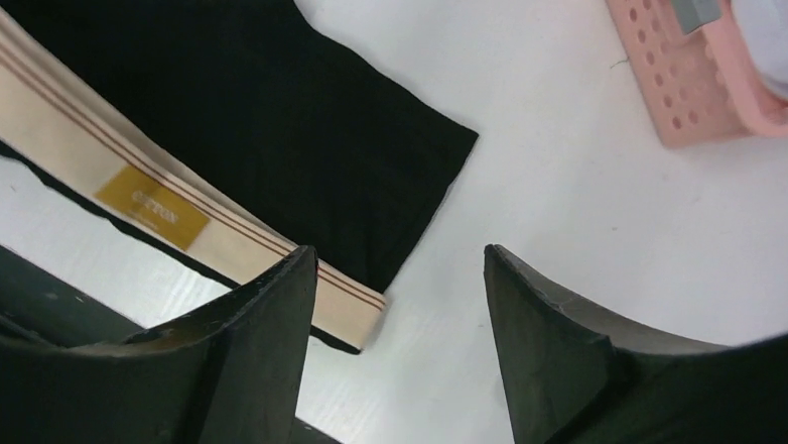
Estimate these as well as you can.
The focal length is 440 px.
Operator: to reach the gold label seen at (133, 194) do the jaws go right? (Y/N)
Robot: N.
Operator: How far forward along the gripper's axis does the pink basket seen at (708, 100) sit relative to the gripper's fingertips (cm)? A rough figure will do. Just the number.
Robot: 11
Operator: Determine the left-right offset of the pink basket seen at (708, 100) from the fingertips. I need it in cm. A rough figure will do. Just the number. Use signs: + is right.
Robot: 17
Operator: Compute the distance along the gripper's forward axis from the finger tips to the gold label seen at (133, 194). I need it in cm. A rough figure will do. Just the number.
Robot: 7
